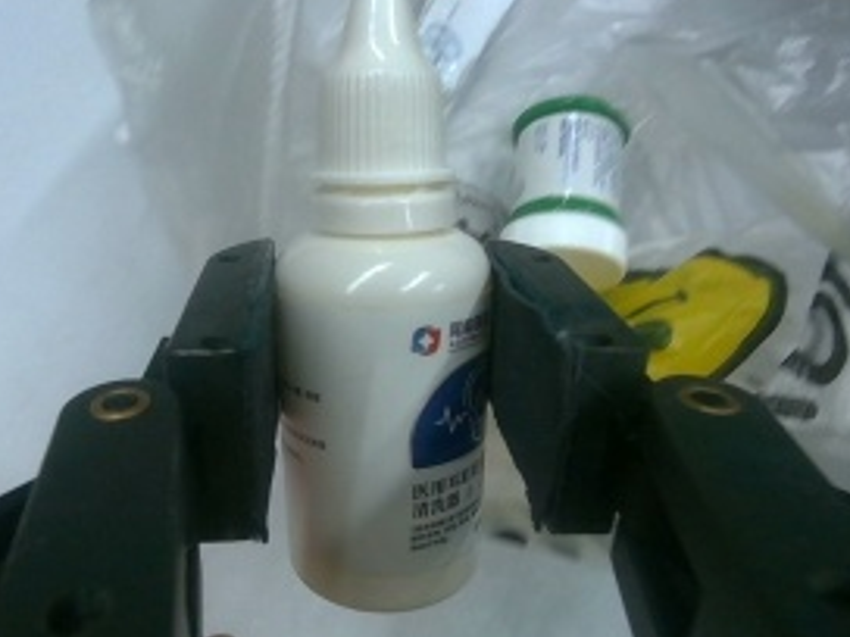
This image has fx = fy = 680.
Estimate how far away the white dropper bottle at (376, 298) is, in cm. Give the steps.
Actual size ≈ 3.1 cm
Edges: (279, 298), (489, 298)
Apparent size = 489 - 279 = 210 px
Depth = focal length × actual size / apparent size = 680 × 3.1 / 210 = 10.0 cm
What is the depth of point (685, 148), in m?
0.25
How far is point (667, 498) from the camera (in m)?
0.07
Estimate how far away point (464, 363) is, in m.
0.10
